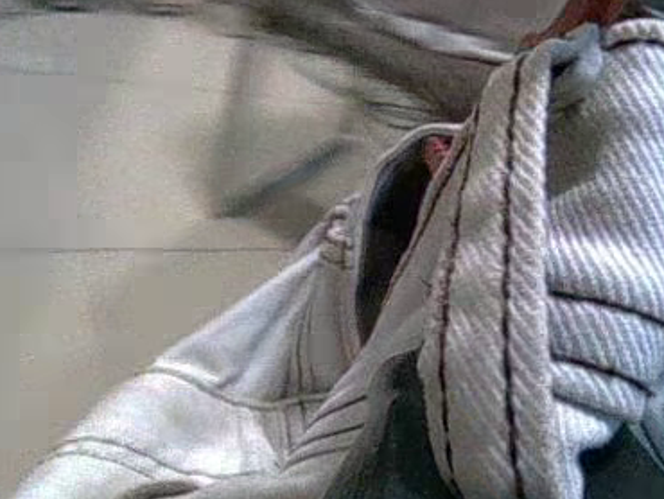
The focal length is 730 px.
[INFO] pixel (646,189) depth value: 0.07 meters
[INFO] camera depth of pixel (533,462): 0.06 meters
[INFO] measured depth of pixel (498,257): 0.07 meters
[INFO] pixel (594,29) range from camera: 0.08 meters
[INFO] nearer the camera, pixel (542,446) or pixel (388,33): pixel (542,446)
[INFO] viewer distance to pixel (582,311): 0.07 meters
